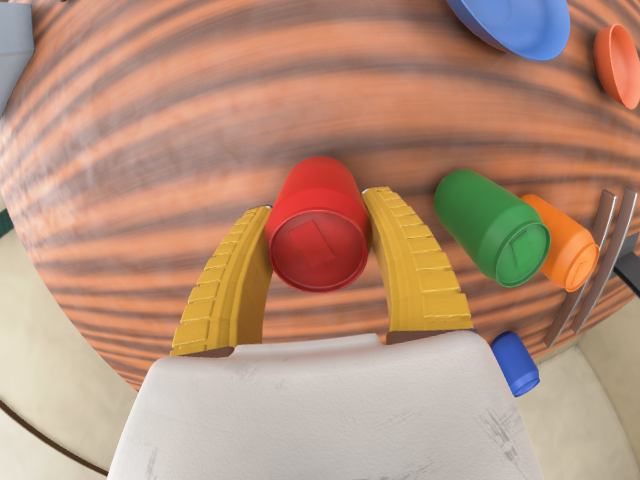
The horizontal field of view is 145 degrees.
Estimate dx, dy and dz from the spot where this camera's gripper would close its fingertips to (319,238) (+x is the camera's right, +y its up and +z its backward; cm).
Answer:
(0.0, -1.4, 4.7)

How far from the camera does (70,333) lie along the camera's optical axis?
124.4 centimetres

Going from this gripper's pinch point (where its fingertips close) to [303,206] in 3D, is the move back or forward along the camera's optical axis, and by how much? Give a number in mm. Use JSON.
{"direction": "back", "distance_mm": 51}

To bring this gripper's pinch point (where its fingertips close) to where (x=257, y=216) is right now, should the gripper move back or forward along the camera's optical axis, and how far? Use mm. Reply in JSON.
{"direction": "back", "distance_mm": 18}

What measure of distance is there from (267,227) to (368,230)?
0.172 ft

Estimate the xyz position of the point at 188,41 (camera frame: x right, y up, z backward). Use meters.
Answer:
(-0.113, 0.171, -0.150)

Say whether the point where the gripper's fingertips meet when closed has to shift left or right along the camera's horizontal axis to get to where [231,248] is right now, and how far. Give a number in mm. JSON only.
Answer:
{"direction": "left", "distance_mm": 43}

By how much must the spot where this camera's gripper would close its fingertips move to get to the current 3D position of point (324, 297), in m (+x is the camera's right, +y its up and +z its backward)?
(0.005, -0.081, -0.117)

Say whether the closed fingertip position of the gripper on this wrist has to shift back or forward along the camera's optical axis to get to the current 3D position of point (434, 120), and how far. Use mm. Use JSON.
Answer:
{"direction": "forward", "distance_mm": 19}

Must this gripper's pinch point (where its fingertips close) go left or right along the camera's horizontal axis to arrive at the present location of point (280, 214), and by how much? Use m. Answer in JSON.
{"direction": "left", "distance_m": 0.019}

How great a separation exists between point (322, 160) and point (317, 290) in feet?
0.316

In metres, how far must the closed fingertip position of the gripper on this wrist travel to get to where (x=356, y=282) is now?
0.128

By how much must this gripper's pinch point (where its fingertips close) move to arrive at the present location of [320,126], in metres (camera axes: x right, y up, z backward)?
(0.001, 0.078, -0.025)

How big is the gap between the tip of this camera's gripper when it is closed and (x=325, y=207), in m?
0.053

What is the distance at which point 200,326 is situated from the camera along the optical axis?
0.245ft

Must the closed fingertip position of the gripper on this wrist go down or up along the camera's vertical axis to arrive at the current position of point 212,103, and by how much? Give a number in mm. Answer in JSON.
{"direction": "up", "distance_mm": 101}

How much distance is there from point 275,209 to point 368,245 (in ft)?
0.167

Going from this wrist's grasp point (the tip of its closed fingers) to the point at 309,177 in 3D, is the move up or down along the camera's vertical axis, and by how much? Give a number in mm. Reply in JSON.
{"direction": "up", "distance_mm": 21}

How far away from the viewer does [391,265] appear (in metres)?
0.090

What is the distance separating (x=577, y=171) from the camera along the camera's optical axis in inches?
7.62
